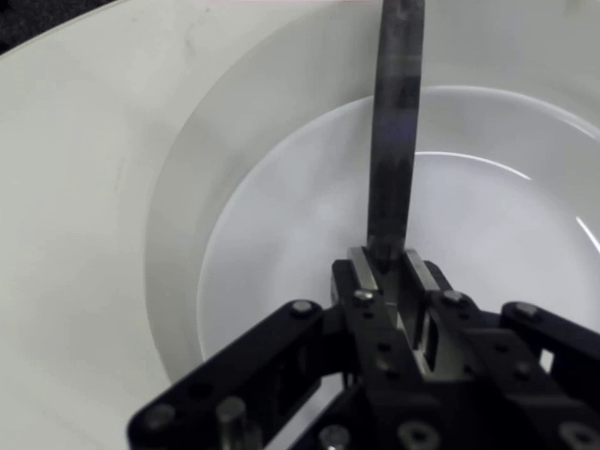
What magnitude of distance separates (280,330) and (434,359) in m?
0.048

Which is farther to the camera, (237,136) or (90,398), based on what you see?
(90,398)

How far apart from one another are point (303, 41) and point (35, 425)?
25.9 cm

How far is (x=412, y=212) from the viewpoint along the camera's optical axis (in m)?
0.189

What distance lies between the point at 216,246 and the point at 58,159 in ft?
0.319

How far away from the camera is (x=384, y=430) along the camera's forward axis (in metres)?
0.079

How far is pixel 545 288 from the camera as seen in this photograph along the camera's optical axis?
7.45 inches

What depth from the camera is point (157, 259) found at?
20.5 centimetres

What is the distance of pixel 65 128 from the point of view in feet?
0.725

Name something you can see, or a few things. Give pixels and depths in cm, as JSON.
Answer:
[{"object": "flat dark metal knife", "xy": [395, 125], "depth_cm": 15.3}, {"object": "white plate", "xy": [180, 218], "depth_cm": 19.9}]

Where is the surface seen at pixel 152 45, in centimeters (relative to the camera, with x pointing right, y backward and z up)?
(-6.6, -20.5, 8.0)

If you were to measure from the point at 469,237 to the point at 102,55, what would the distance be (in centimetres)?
18.1

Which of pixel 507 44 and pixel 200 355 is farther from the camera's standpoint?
pixel 200 355

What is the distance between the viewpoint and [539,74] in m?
0.162

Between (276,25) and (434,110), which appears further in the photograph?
(276,25)

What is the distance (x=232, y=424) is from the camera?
0.279ft

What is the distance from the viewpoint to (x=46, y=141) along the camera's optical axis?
22.4 centimetres

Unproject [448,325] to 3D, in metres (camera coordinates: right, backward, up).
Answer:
(0.039, -0.119, -0.026)
